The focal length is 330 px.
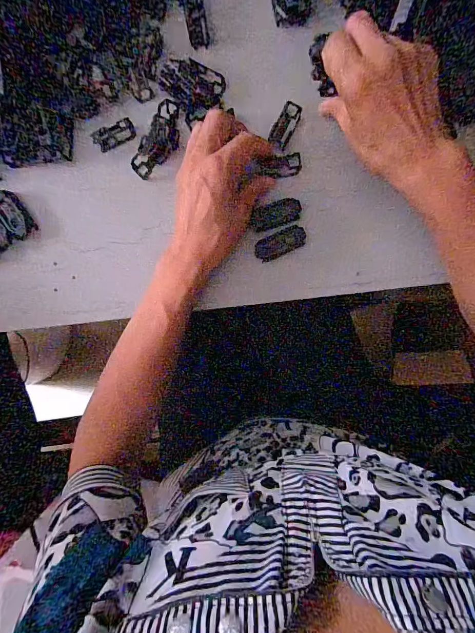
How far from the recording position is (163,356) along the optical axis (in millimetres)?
303

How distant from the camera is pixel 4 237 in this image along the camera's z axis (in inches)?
12.94

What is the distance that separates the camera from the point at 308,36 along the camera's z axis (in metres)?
0.31

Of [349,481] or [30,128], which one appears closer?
[349,481]

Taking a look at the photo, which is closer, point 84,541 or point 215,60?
point 84,541

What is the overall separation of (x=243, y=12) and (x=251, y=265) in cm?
24.0

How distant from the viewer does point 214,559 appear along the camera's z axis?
0.21m

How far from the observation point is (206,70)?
0.31m

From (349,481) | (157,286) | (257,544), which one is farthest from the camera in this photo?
(157,286)

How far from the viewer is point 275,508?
237 millimetres

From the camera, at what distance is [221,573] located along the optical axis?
0.655ft

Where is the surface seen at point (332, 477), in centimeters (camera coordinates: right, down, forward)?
(7.4, 12.6, 25.8)

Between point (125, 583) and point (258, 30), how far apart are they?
464 millimetres

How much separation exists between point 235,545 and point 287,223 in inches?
10.47

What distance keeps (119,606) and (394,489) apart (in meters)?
0.19

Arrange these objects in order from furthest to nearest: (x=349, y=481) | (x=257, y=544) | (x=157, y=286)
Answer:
(x=157, y=286), (x=349, y=481), (x=257, y=544)

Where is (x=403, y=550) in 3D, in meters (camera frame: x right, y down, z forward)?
(0.102, 0.144, 0.203)

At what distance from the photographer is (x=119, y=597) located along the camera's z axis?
201 millimetres

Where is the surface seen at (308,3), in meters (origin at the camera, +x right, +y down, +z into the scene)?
(0.065, -0.289, 0.305)

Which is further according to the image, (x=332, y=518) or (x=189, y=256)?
(x=189, y=256)

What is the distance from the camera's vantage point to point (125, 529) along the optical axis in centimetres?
24.5

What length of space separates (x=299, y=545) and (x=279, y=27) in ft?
1.43

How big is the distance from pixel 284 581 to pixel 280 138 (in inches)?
13.71
